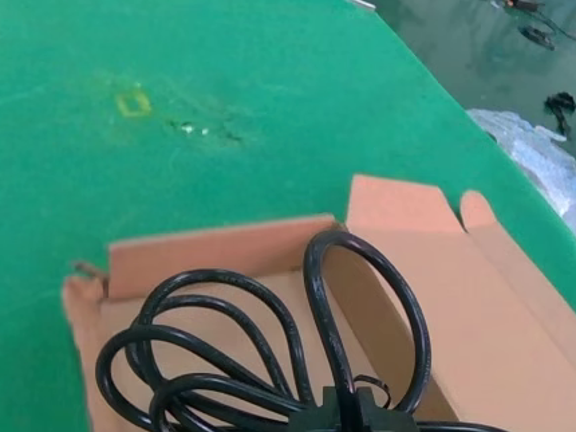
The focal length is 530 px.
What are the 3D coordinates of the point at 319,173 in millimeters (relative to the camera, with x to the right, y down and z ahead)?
(32, -43, 531)

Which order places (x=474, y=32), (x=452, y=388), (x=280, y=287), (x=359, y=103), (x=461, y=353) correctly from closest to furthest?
(x=452, y=388), (x=461, y=353), (x=280, y=287), (x=359, y=103), (x=474, y=32)

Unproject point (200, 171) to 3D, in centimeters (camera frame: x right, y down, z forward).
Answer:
(-8.0, -4.1, 49.0)

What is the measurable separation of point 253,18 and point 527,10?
3.471 meters

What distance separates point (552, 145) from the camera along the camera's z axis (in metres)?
2.251

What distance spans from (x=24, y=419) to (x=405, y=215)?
32.4 centimetres

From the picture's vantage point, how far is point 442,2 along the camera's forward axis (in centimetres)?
322.2

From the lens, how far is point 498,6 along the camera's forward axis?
3428 millimetres

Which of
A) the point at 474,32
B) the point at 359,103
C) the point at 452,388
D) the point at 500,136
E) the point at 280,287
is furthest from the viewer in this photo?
the point at 474,32

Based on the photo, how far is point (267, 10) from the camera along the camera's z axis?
29.66 inches

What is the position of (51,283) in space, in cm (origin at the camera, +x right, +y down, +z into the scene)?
(-16.4, 4.7, 37.1)

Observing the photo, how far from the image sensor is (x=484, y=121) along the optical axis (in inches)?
87.83

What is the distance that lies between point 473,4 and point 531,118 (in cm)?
127.5

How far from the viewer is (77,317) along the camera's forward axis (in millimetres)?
319

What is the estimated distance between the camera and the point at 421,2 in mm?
3127

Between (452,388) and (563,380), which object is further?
(563,380)

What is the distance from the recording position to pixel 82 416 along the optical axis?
316mm

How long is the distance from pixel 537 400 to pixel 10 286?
0.391m

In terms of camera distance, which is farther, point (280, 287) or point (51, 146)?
point (51, 146)

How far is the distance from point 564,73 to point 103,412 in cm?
327.8

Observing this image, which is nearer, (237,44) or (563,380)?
(563,380)

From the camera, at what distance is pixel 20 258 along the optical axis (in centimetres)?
37.9

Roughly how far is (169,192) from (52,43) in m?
0.242
